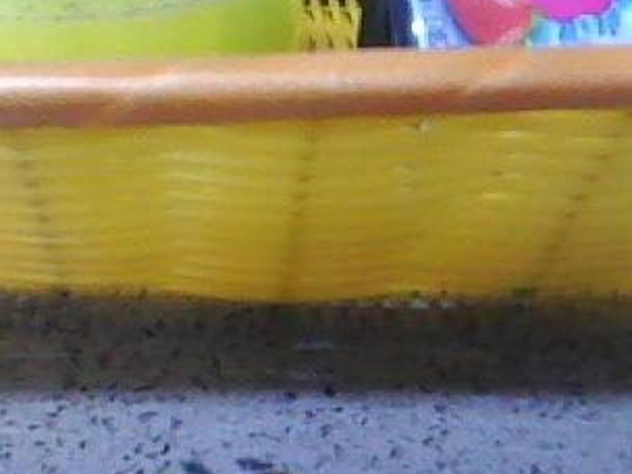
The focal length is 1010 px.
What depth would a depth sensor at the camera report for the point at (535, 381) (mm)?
195 millimetres.

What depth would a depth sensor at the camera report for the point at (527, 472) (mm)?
177 millimetres.

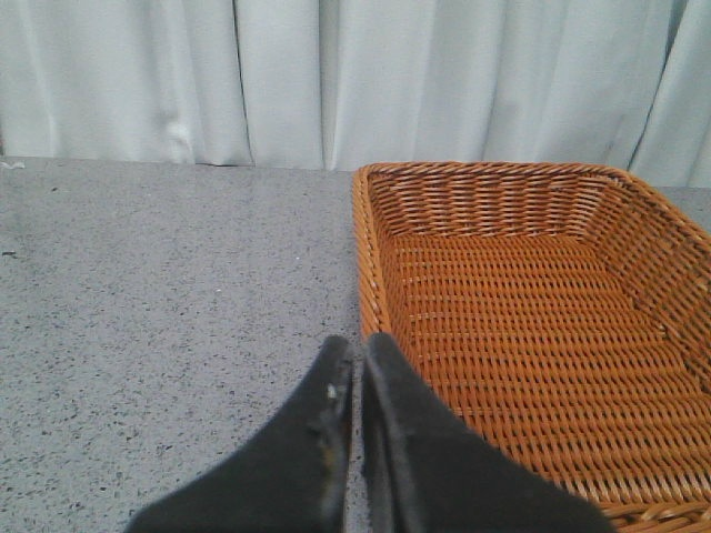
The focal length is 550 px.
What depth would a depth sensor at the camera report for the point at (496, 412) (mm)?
300 millimetres.

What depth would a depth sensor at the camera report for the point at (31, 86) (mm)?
591 millimetres.

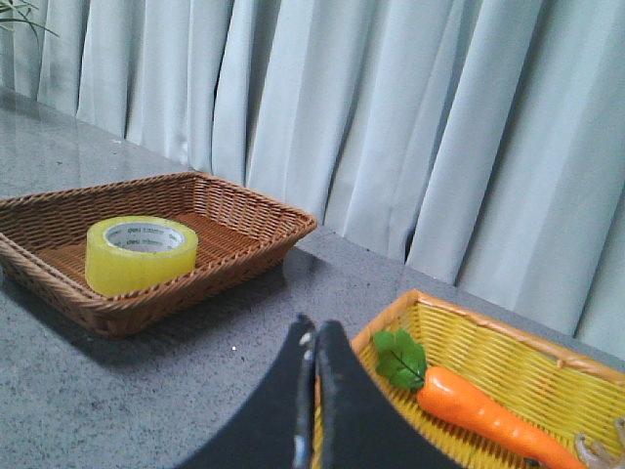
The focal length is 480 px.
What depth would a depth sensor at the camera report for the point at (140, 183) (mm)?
648 millimetres.

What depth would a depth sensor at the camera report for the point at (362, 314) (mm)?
572 millimetres.

